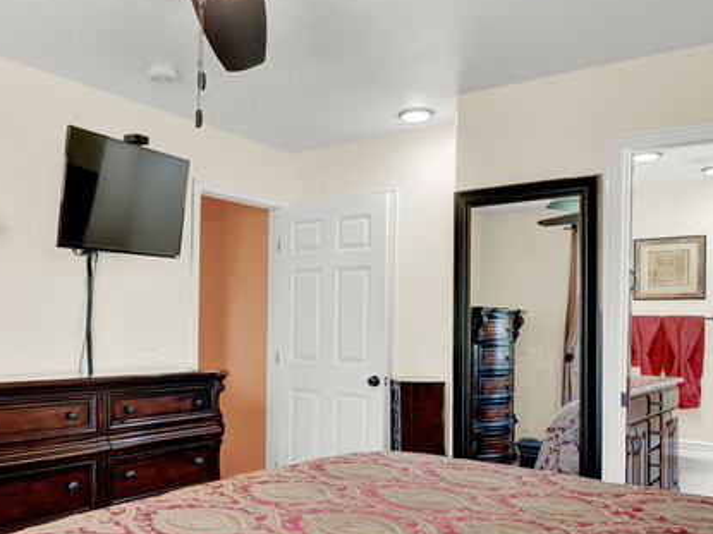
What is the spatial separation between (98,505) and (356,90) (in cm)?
242

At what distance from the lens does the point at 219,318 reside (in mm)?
5534

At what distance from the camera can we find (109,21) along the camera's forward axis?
282 centimetres

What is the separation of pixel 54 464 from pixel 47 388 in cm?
32

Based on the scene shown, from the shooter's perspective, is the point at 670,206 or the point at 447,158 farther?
the point at 670,206

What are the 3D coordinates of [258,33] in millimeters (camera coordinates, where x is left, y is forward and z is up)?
(293, 2001, 635)

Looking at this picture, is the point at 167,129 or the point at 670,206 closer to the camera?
the point at 167,129

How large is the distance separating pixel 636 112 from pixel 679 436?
286 cm

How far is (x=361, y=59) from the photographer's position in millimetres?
3373

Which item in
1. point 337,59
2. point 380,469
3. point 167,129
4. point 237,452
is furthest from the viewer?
point 237,452

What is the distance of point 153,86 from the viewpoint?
11.9 ft

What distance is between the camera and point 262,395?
5.17m

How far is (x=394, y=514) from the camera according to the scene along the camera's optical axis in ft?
4.80

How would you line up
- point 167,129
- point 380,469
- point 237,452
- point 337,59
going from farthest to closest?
point 237,452 > point 167,129 > point 337,59 > point 380,469

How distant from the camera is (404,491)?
1.68 meters

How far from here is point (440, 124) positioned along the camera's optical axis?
14.9 feet

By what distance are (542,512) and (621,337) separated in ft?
7.09

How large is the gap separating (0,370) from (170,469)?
0.95m

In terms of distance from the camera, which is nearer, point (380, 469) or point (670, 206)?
point (380, 469)

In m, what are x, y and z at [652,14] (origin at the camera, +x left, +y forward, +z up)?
(-1.09, 3.15, 0.96)

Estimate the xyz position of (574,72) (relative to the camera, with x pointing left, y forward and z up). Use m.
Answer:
(-0.98, 3.78, 0.90)

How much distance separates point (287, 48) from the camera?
125 inches

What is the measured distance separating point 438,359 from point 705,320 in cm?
236
